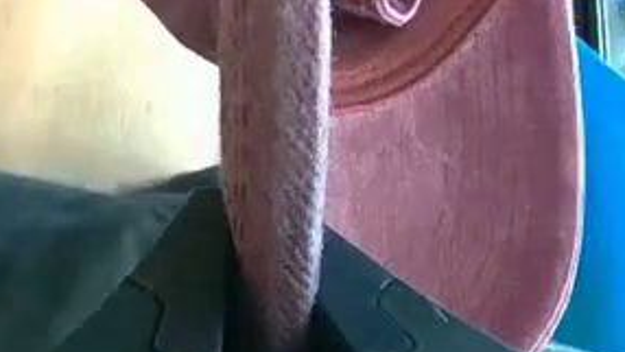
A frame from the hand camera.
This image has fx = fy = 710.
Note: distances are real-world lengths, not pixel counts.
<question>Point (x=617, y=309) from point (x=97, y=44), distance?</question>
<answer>402mm</answer>
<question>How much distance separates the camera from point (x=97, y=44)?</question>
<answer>272mm</answer>
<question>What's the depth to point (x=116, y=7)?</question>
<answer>282mm</answer>
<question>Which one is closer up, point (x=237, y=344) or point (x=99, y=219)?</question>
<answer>point (x=237, y=344)</answer>
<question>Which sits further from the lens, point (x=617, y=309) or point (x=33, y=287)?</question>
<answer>point (x=617, y=309)</answer>
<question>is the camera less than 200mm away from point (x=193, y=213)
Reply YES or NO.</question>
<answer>YES</answer>
